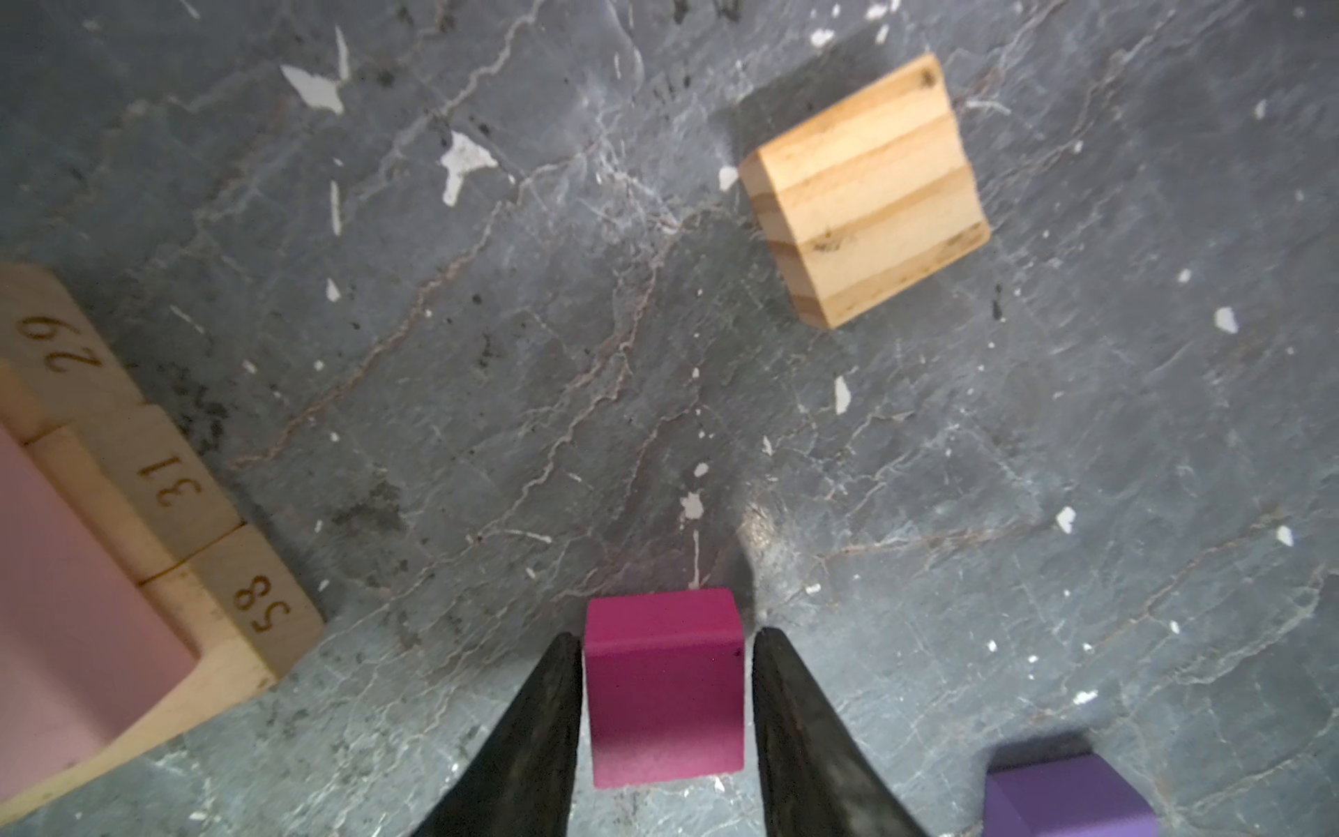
Query: Is the purple cube seen at x=1071, y=797 at a larger or smaller distance from the camera than the tan cube seen at x=862, y=184? Say farther or closer.
Result: Farther.
Query: The pink block seen at x=667, y=640: which way does the purple cube seen at x=1071, y=797 have to move to get there, right or left?
Result: Left.
Query: If the tan cube seen at x=862, y=184 stays put, which way does the purple cube seen at x=1071, y=797 go to reach it, right or left?
Result: Left.
Query: Would the pink block seen at x=667, y=640 turn out too wide for fingers spreading to 0.05 m? Answer yes or no.
Result: No.
Query: with the tan cube seen at x=862, y=184 as reference, is the purple cube seen at x=1071, y=797 up or down in the image
Result: Down.
